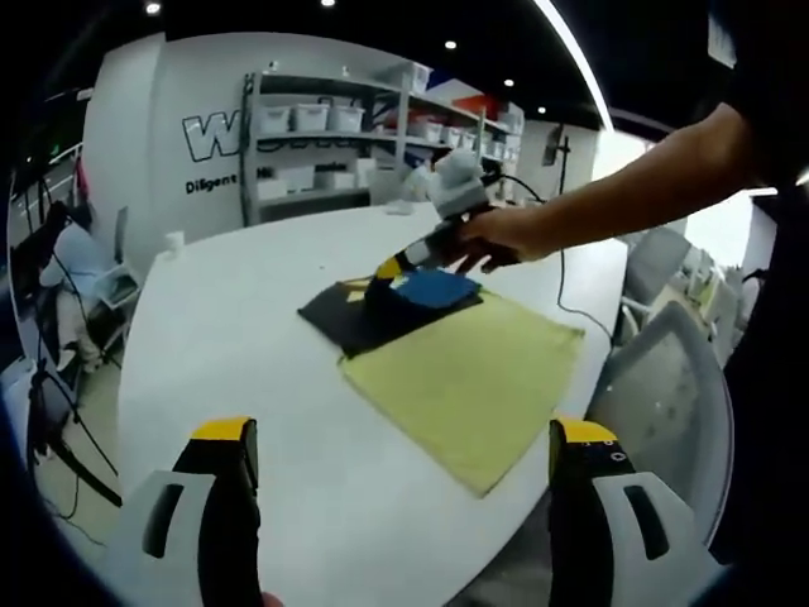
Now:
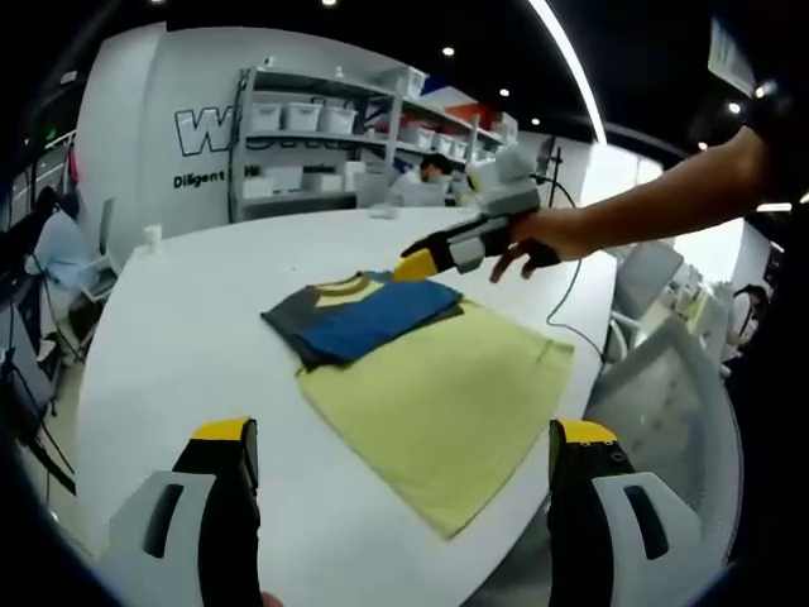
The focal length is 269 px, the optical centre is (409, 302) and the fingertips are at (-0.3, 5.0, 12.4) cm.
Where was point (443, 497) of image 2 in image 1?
[474, 461]
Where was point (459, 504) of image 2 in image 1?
[489, 465]
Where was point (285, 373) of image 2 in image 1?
[326, 363]
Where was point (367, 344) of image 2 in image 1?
[398, 333]
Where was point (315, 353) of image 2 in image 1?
[353, 343]
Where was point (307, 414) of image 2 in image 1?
[351, 398]
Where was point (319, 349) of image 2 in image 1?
[355, 340]
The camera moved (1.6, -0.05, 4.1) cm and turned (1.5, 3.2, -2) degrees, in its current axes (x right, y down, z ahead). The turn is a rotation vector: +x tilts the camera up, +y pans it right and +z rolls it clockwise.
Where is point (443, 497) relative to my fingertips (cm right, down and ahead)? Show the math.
Same point in image 1: (474, 461)
Lens distortion: too large to triangulate
Depth ≈ 18.6 cm
Right of the camera ≈ 2.9 cm
Down from the camera ≈ 16.8 cm
Offset = (right, down, depth) - fingertips = (2.9, 16.8, 18.6) - (-0.3, 5.0, 12.4) = (3.2, 11.8, 6.2) cm
Would the fingertips close on that exact spot? no
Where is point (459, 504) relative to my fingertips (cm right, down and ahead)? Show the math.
Same point in image 1: (489, 465)
Lens distortion: too large to triangulate
Depth ≈ 18.0 cm
Right of the camera ≈ 4.2 cm
Down from the camera ≈ 17.2 cm
Offset = (right, down, depth) - fingertips = (4.2, 17.2, 18.0) - (-0.3, 5.0, 12.4) = (4.5, 12.2, 5.6) cm
Would the fingertips close on that exact spot? no
